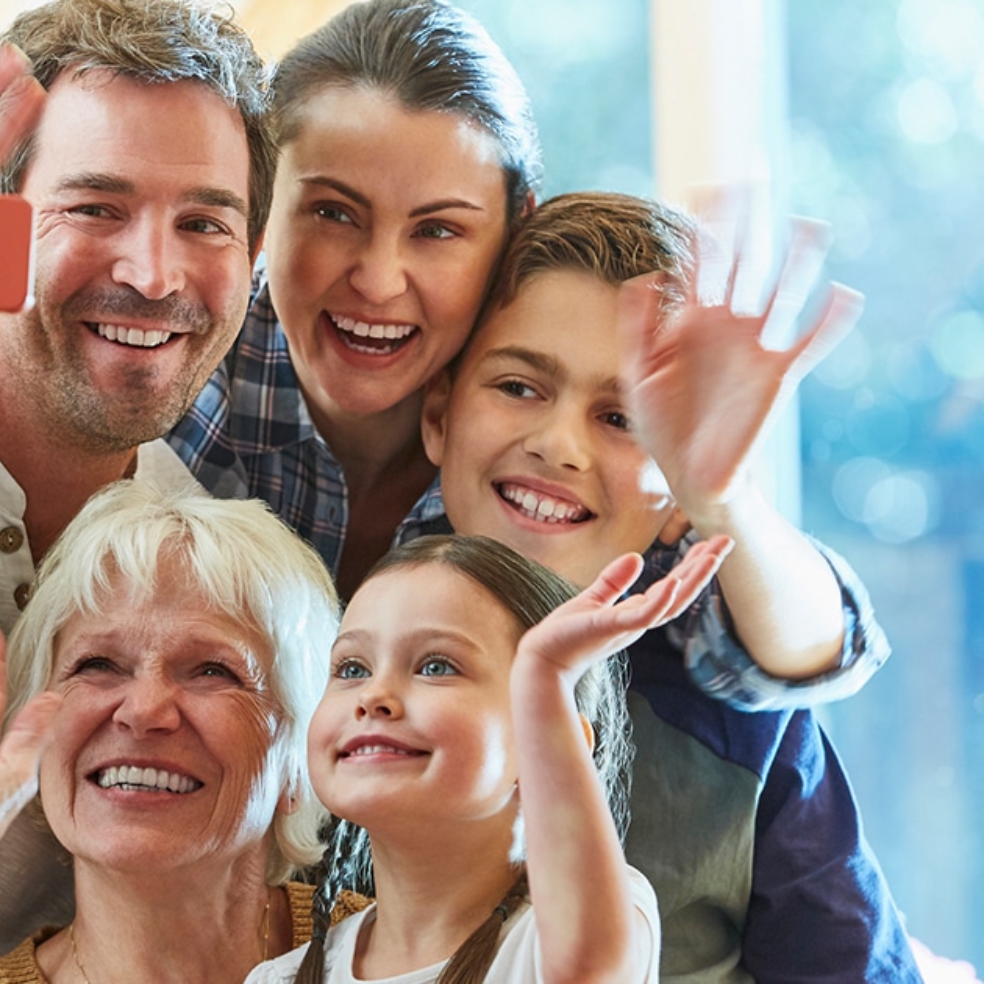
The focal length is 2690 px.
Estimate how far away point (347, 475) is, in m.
2.071
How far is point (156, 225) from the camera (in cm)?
188.7
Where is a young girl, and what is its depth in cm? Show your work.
Position in the image: (483, 770)
Edges: (458, 981), (511, 550)
Span in the image = √((511 − 458)² + (981 − 550)²) = 434 px
True span ≈ 27.0 cm
Distance = focal length × true span ÷ span in the image = 2690 × 27.0 ÷ 434 = 167.4 cm
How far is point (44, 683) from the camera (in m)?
1.842
